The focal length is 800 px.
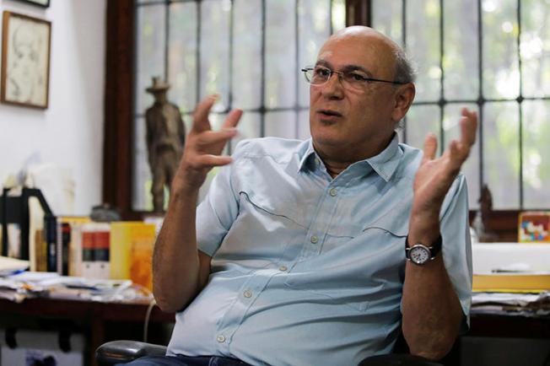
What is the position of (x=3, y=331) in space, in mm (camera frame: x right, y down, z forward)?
(-894, 488, 2641)

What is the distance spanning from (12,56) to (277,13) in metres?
1.09

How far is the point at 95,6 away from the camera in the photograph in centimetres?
358

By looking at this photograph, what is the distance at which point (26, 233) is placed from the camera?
9.13 ft

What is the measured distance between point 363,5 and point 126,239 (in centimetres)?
137

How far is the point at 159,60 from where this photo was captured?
141 inches

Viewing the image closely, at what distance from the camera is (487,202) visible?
2812 millimetres

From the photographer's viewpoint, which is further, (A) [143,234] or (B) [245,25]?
(B) [245,25]

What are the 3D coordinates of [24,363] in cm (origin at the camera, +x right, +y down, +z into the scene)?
(-81, 58, 257)

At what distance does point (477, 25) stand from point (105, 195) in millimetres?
1744

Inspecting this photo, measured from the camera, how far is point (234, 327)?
1.70 meters

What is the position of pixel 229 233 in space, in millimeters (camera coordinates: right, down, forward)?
(-105, 115, 1835)

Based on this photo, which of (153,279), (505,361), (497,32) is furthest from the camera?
(497,32)

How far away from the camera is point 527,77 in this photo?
2.97m

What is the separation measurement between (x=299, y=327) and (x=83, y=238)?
3.84 ft

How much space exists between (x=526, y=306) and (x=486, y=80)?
1.34m

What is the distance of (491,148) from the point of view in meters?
3.02

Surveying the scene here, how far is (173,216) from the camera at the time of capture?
1626 mm

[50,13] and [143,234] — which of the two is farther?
[50,13]

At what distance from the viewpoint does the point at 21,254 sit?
9.09 ft

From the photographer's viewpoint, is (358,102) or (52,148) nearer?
(358,102)

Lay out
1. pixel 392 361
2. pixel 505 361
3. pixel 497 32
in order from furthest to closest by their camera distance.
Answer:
pixel 497 32 → pixel 505 361 → pixel 392 361

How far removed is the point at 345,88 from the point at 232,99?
170 centimetres
